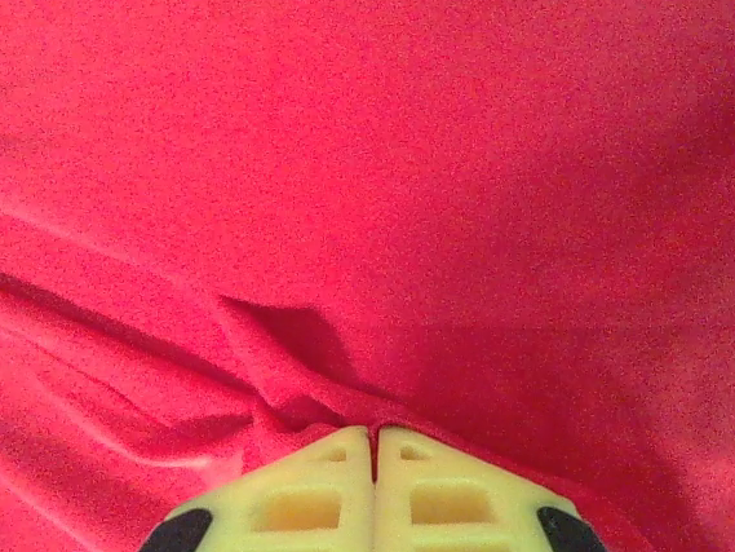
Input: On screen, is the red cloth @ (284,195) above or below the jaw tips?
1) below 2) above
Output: 2
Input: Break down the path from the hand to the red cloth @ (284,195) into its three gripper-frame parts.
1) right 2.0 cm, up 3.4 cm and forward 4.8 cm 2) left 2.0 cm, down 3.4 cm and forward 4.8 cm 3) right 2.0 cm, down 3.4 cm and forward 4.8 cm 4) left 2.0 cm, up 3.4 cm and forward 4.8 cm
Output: 4
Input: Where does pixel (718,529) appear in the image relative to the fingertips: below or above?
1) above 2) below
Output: 2
